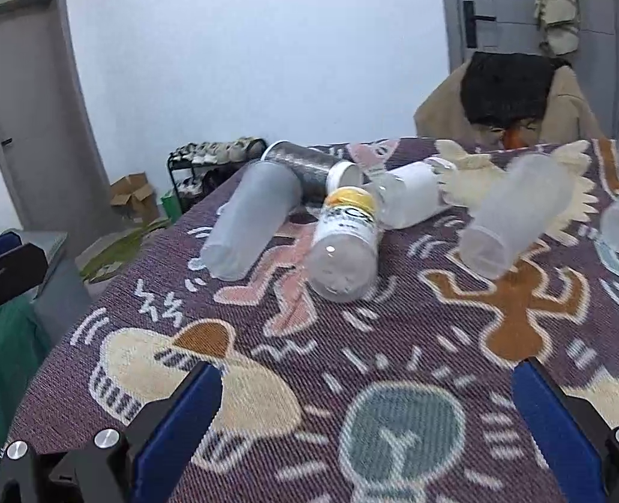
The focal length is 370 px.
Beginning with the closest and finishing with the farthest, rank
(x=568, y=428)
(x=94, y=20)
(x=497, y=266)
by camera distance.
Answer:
(x=568, y=428) < (x=497, y=266) < (x=94, y=20)

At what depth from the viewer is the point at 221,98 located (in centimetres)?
202.0

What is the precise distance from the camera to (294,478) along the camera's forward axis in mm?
200

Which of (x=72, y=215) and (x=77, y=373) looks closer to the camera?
(x=77, y=373)

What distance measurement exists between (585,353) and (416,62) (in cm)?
168.8

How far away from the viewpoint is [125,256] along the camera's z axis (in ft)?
7.512

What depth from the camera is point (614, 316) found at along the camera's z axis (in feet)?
0.757

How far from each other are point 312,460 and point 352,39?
1830 millimetres

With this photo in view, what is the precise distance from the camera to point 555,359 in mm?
220

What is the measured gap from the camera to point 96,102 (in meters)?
2.332

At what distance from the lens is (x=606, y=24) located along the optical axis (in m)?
1.036

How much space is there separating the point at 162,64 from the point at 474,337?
2.412 meters

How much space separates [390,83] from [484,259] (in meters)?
1.607

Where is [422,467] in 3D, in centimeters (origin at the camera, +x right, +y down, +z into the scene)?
(6.4, 13.0, 18.6)

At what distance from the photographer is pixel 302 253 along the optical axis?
0.419 meters

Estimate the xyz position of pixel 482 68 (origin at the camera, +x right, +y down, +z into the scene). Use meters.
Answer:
(0.491, -0.547, 0.902)

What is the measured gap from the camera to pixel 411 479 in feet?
0.596

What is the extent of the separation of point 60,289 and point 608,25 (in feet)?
9.030

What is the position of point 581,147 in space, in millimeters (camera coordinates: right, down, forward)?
(424, -169, 450)

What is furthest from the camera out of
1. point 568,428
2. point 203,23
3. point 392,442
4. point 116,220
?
point 116,220

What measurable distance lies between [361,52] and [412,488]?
1.837m

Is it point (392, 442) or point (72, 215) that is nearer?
point (392, 442)

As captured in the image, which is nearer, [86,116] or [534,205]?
[534,205]
